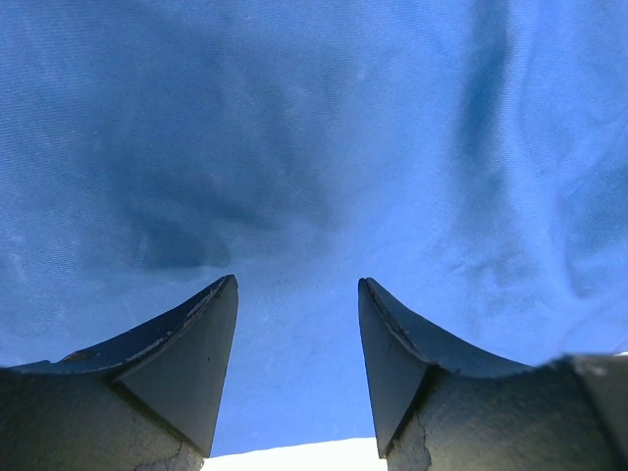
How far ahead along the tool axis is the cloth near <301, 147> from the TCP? About 3.0 cm, forward only.
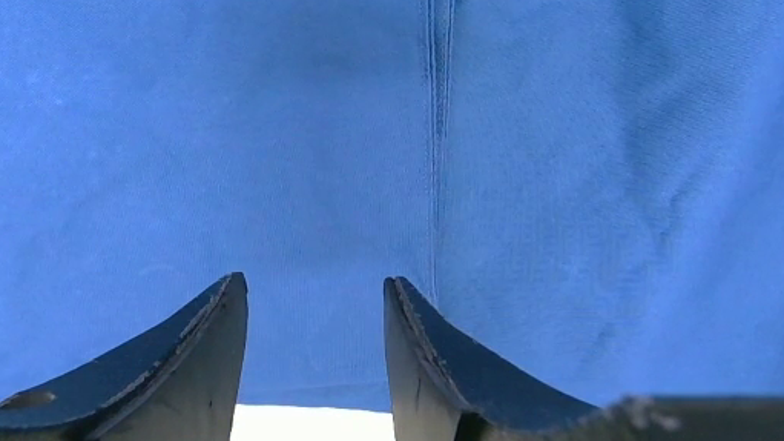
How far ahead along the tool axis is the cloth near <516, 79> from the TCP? About 10.3 cm, forward only.
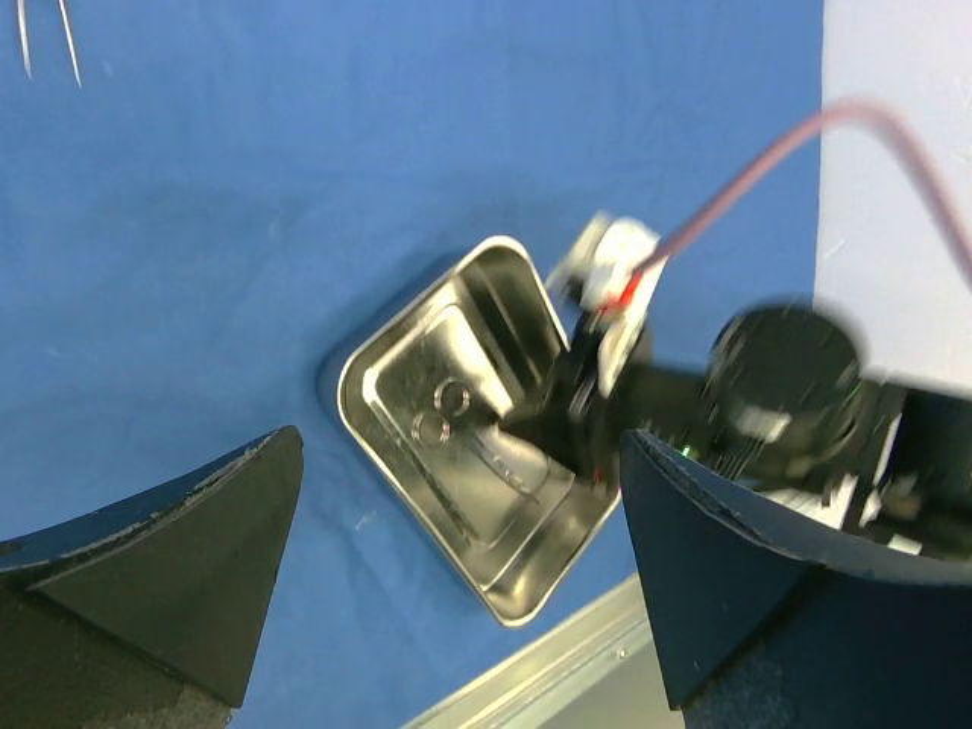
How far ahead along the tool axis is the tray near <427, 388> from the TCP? About 15.8 cm, forward only.
